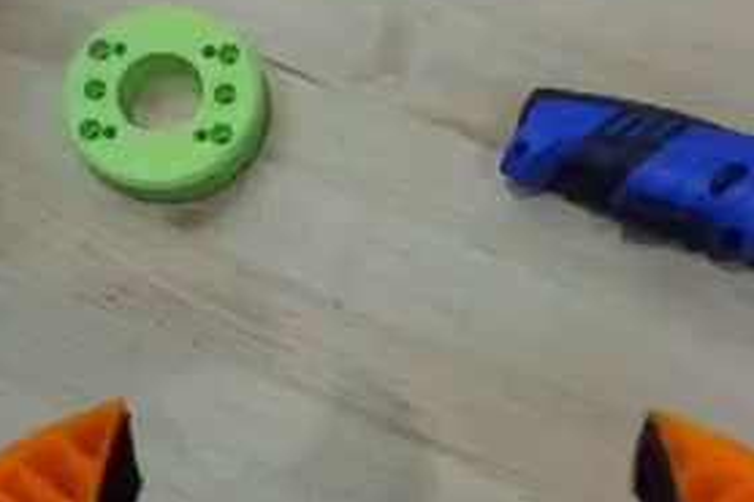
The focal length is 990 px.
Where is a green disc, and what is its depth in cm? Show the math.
Pixel: (177, 161)
Endpoints: (66, 103), (267, 103)
Apparent size = 267 - 66 = 201 px
Physical size: about 8.8 cm
Distance = focal length * physical size / apparent size = 990 * 8.8 / 201 = 43.3 cm
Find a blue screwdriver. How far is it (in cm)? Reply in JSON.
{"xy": [720, 188], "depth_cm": 40.0}
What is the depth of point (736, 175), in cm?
40.0
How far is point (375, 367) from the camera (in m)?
0.426
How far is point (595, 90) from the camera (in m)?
0.451
